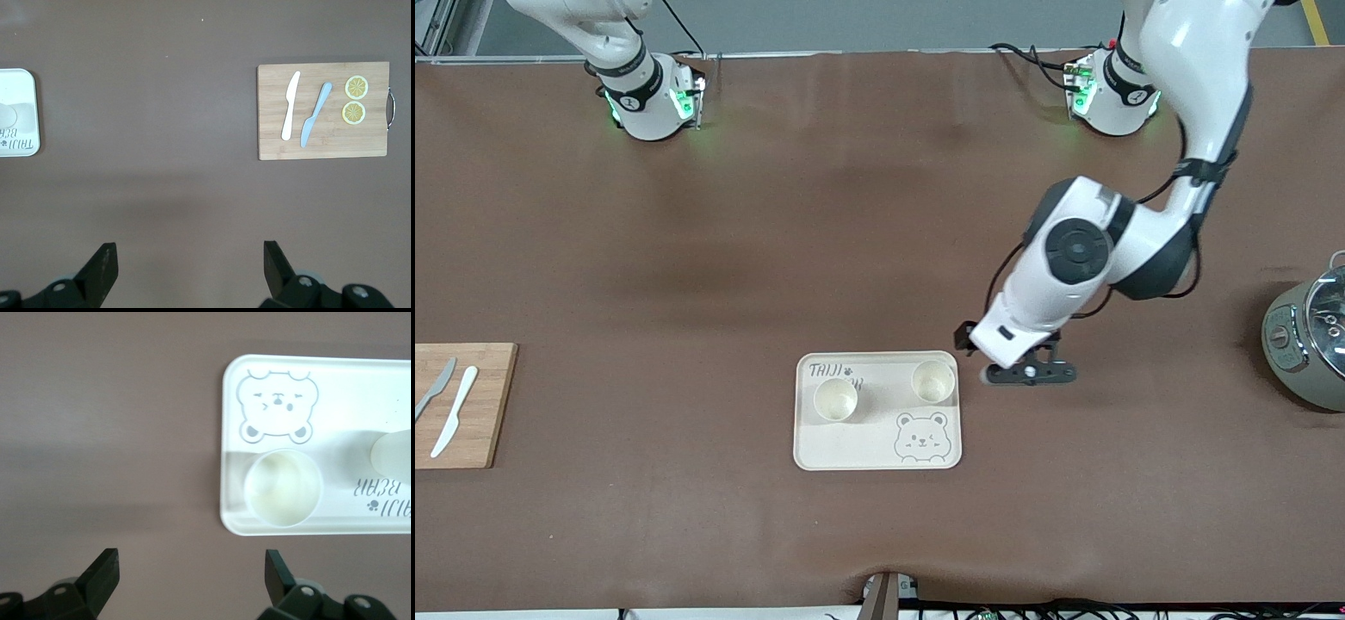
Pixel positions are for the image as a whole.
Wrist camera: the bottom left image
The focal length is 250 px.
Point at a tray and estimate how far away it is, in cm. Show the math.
Position in the image: (347, 409)
Edge pixels: (315, 357), (315, 534)
Span in the image = 534 − 357 = 177 px
Physical span ≈ 22.3 cm
Distance from the camera = focal length × physical span ÷ span in the image = 250 × 22.3 ÷ 177 = 31.5 cm
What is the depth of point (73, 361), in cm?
28.9
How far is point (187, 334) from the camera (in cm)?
29.3
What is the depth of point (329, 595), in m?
0.34
